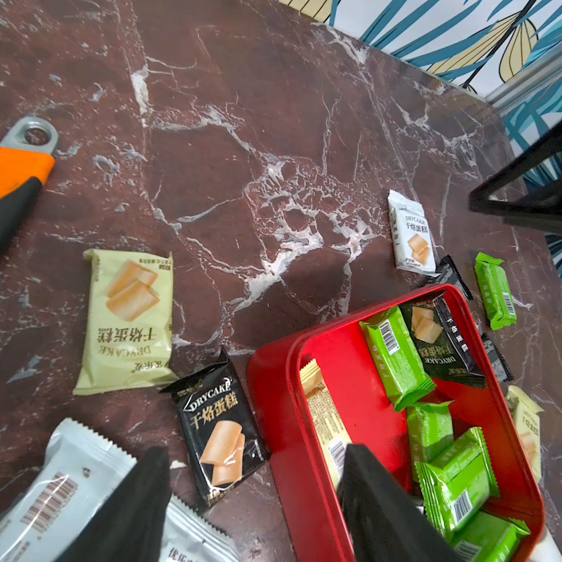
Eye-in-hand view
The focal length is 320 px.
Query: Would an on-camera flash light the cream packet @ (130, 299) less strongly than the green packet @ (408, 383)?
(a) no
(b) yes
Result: a
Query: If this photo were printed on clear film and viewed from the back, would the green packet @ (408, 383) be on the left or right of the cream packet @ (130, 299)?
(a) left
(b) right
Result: a
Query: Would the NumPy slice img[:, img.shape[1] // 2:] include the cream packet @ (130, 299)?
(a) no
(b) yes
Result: a
